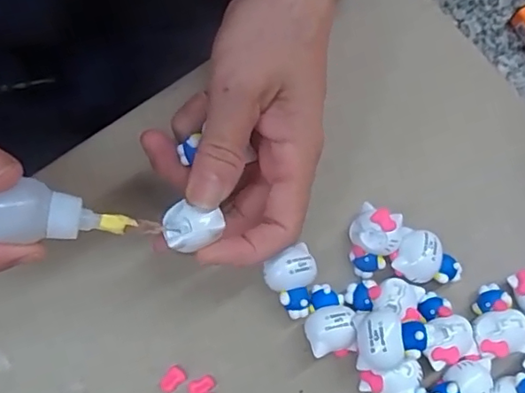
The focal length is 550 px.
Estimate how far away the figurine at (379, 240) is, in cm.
26.7
